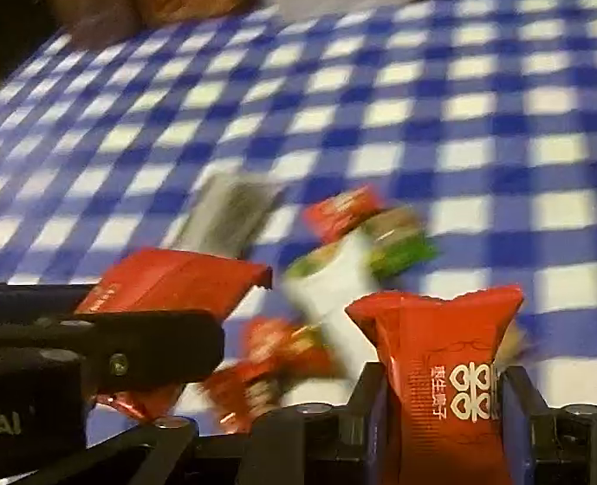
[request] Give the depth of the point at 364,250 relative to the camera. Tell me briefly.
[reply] 12 inches, roughly.
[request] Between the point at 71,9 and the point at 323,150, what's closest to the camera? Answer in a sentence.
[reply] The point at 323,150 is nearer.
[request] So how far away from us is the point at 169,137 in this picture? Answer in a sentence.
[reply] It's roughly 19 inches from the lens.
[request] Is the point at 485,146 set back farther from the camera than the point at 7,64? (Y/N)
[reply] N.
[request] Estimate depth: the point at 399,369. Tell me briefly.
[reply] 5 inches, roughly.
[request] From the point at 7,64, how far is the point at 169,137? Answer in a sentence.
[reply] It comes to 29 inches.
